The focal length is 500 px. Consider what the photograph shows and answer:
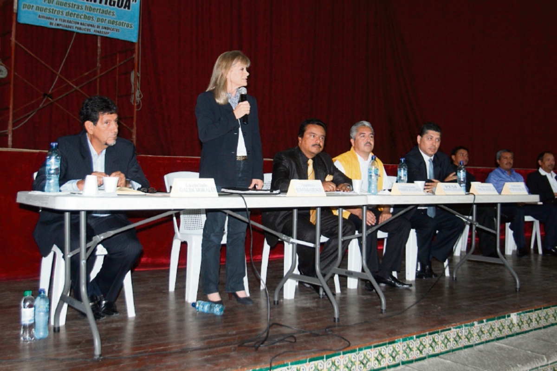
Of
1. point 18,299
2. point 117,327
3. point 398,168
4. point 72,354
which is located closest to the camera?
point 72,354

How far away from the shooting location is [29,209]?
3115 mm

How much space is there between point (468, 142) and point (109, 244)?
17.8ft

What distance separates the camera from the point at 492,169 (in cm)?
595

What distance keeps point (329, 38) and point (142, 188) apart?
12.5 ft

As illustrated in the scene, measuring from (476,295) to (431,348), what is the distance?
2.94ft

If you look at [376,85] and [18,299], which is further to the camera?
[376,85]

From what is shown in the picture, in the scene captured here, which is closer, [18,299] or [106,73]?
[18,299]

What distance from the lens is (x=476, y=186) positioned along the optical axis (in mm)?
3035

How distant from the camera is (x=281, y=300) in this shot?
274 centimetres

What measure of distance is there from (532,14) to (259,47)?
14.9 ft

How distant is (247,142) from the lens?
8.51ft

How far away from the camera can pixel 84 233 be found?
1.88m

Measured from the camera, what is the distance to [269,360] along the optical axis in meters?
1.79

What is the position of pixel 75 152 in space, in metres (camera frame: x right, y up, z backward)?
(-0.92, 0.15, -2.29)

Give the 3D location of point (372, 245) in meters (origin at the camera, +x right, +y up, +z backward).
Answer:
(0.58, -0.37, -3.14)

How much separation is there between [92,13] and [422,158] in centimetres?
300

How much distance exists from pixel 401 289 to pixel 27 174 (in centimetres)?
244

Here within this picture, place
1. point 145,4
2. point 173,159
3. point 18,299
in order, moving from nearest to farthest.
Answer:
point 18,299, point 173,159, point 145,4

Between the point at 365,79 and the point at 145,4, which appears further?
the point at 365,79

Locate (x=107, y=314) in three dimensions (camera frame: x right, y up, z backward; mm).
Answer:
(-805, -608, -2367)

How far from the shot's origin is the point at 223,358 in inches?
70.4

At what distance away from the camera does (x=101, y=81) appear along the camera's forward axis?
178 inches
